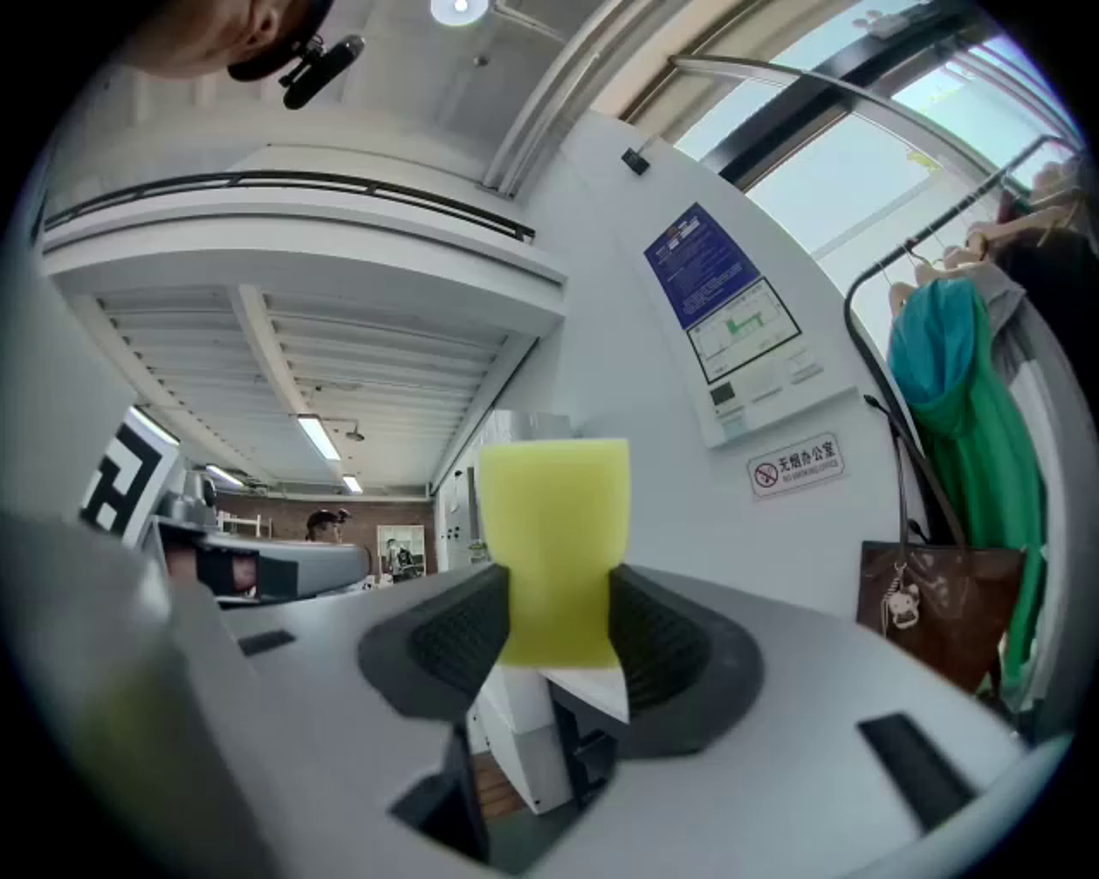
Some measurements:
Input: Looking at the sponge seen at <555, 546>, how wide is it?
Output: ~5.5 cm.
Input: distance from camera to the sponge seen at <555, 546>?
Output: ~10.0 cm.
